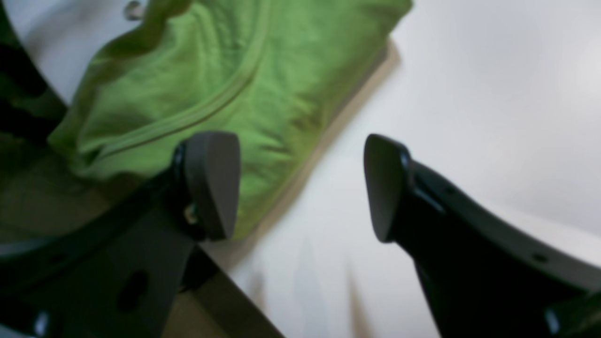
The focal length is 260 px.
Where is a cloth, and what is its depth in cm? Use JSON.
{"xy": [245, 67], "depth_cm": 16.7}
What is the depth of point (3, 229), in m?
0.91
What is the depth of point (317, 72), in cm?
15.8
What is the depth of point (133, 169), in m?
0.15
